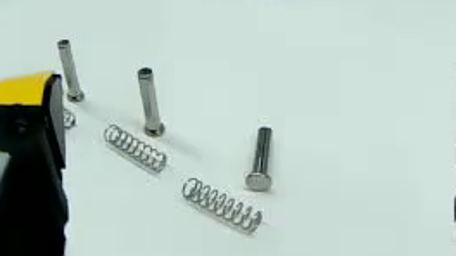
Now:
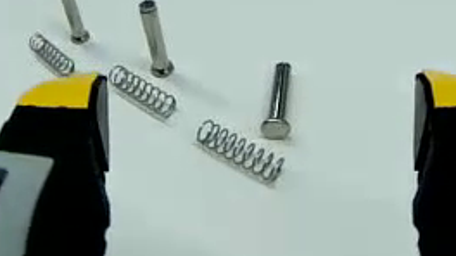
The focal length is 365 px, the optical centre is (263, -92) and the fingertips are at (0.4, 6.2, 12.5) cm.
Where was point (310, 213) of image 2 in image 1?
out of view
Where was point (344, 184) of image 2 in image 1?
[320, 233]
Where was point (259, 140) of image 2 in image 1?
[242, 194]
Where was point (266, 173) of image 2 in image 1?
[246, 224]
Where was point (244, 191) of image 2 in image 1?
[225, 241]
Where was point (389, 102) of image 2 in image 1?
[363, 163]
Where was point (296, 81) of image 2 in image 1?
[277, 144]
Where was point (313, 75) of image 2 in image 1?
[292, 138]
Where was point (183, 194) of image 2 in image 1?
[172, 239]
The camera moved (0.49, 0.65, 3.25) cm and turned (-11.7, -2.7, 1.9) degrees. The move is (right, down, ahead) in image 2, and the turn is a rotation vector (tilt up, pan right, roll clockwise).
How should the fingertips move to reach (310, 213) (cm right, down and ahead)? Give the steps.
Match in image 1: out of view, so can't triangulate
Depth ≈ 13.1 cm
Right of the camera ≈ 2.3 cm
Down from the camera ≈ 14.9 cm
Offset = (right, down, depth) − fingertips = (2.3, 14.9, 13.1) − (0.4, 6.2, 12.5) = (1.9, 8.7, 0.6) cm
Would closing now pinch that exact spot? no
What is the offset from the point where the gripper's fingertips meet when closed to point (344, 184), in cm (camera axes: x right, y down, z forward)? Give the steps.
Match in image 1: (320, 233)
Lens distortion: too large to triangulate
Depth ≈ 14.7 cm
Right of the camera ≈ 4.2 cm
Down from the camera ≈ 14.4 cm
Offset = (right, down, depth) − fingertips = (4.2, 14.4, 14.7) − (0.4, 6.2, 12.5) = (3.8, 8.2, 2.2) cm
Would closing now pinch that exact spot? no
